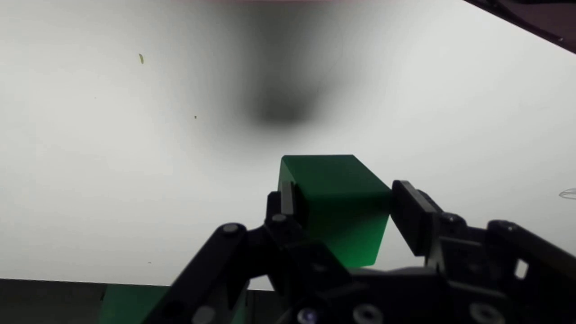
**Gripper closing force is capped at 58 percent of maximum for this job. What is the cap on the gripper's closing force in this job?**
58 percent of maximum

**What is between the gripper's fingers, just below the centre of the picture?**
It is a green block.

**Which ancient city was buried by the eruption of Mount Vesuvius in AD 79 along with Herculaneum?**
Pompeii was buried in that eruption.

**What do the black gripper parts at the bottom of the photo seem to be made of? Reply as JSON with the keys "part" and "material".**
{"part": "gripper", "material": "plastic or metal"}

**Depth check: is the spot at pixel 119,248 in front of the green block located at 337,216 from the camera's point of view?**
no

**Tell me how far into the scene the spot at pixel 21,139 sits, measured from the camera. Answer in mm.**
about 365 millimeters

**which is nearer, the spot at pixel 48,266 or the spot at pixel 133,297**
the spot at pixel 48,266

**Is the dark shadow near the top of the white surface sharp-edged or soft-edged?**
Soft-edged

